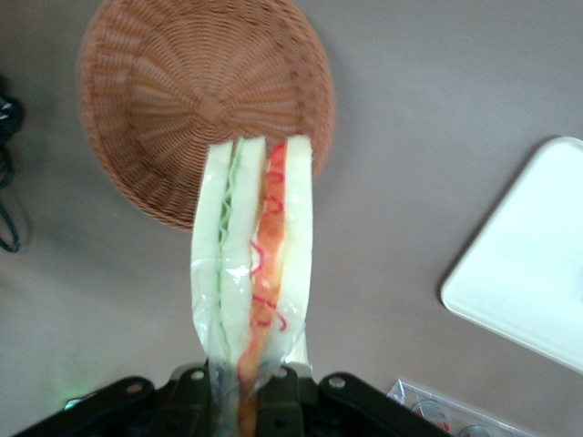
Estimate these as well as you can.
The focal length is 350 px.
Q: Which one's nearer, the empty basket located at <173, 100> or the sandwich located at <258, 259>?
A: The sandwich is nearer the lens.
Q: Find the distance between the spot at <404, 337> and the camera.
A: It's 53.9 centimeters away.
Q: How far back is the spot at <285, 70> relative to the spot at <115, 412>, as seen by the camera?
A: Close to 31.4 centimeters.
Q: Give me the depth of the spot at <130, 106>.
A: The depth is 44.3 centimeters.
Q: Tell me how far into the scene the spot at <62, 103> sits, measured from the camera.
A: Its depth is about 46.3 centimeters.
Q: Looking at this photo, what's the depth of the spot at <454, 246>?
A: It's 48.3 centimeters away.
Q: distance camera the spot at <104, 51>
A: The depth is 39.5 centimeters.
Q: The empty basket located at <173, 100> is how far from the spot at <104, 51>?
A: They're about 8.7 centimeters apart.
